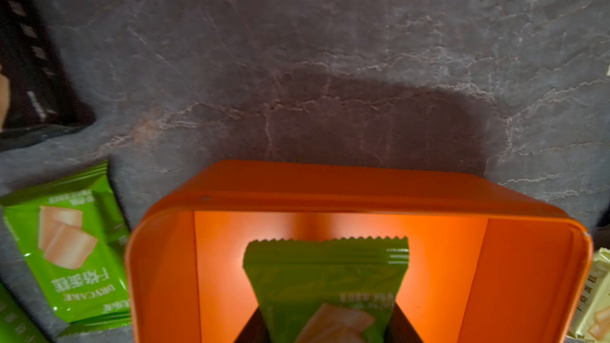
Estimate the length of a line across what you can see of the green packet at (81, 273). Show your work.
Real size ≈ 8.0 cm
Endpoints: (51, 182), (100, 330)
Size in pixels = sqrt((100 - 51)^2 + (330 - 182)^2) = 156 px
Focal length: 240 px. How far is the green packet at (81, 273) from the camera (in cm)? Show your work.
Distance from the camera = focal length * real size / size in pixels = 240 * 8.0 / 156 = 12.3 cm
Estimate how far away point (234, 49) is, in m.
0.12
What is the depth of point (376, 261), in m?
0.07
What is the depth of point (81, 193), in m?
0.11
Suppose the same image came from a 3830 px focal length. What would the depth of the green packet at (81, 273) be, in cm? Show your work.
Distance from the camera = focal length * real size / size in pixels = 3830 * 8.0 / 156 = 196.4 cm
